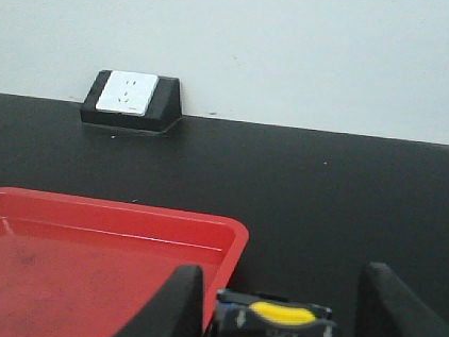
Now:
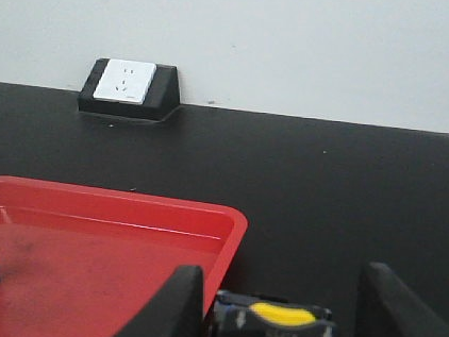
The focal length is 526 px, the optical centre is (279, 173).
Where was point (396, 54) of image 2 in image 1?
[397, 66]
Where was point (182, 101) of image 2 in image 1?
[184, 112]
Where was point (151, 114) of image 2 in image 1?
[153, 125]
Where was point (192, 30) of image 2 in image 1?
[194, 42]
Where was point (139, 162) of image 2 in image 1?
[141, 173]
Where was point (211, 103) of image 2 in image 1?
[213, 114]
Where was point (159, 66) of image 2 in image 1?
[161, 78]
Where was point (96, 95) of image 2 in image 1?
[98, 106]
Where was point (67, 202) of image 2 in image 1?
[69, 213]
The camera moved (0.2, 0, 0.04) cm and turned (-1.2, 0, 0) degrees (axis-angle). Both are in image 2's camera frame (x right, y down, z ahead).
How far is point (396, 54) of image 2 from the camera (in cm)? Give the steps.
Same point in image 1: (397, 66)
Lens distortion: small
Without the rotation = (397, 66) rotated by (1.2, 0, 0) degrees = (398, 54)
Parallax in x = 398 − 396 = 2 px, too small to triangulate
Estimated depth ≈ 83.7 cm
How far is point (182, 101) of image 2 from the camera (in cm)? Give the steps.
Same point in image 1: (184, 112)
Lens distortion: small
Without the rotation = (184, 112) rotated by (1.2, 0, 0) degrees = (184, 101)
Parallax in x = 184 − 182 = 2 px, too small to triangulate
Estimated depth ≈ 95.6 cm
